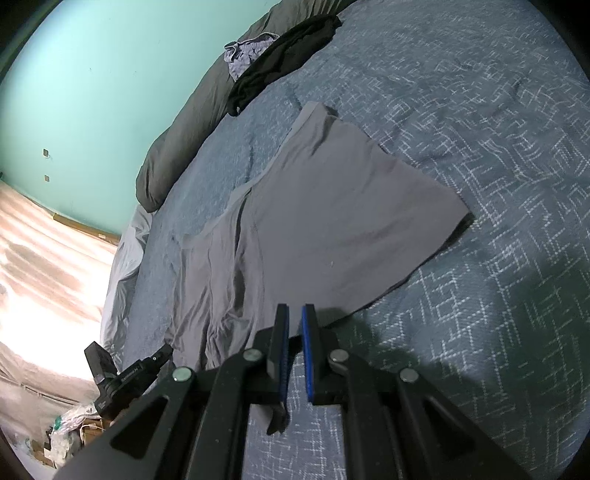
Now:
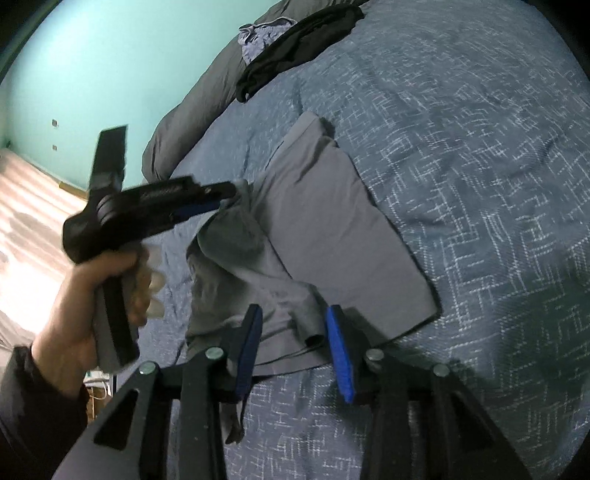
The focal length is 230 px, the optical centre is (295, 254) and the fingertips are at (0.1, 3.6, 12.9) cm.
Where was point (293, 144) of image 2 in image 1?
[302, 127]
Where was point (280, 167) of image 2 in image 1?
[291, 149]
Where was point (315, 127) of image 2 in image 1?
[320, 109]
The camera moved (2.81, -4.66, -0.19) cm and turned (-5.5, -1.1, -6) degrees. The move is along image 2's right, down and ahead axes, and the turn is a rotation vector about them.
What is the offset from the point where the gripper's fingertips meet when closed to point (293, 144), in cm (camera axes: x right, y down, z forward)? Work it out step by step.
Same point in image 1: (302, 127)
Lens distortion: too large to triangulate
Depth ≈ 21.1 cm
Right of the camera ≈ -0.2 cm
Down from the camera ≈ -11.0 cm
Offset = (right, down, depth) − fingertips = (-0.2, -11.0, 21.1) − (0.1, 3.6, 12.9) = (-0.3, -14.6, 8.2) cm
If I closed now, would that point be between the fingertips? no
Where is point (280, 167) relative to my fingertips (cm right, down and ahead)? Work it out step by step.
Same point in image 1: (291, 149)
Lens distortion: too large to triangulate
Depth ≈ 21.4 cm
Right of the camera ≈ -1.5 cm
Down from the camera ≈ -8.5 cm
Offset = (right, down, depth) − fingertips = (-1.5, -8.5, 21.4) − (0.1, 3.6, 12.9) = (-1.6, -12.1, 8.5) cm
If I closed now, would that point be between the fingertips? no
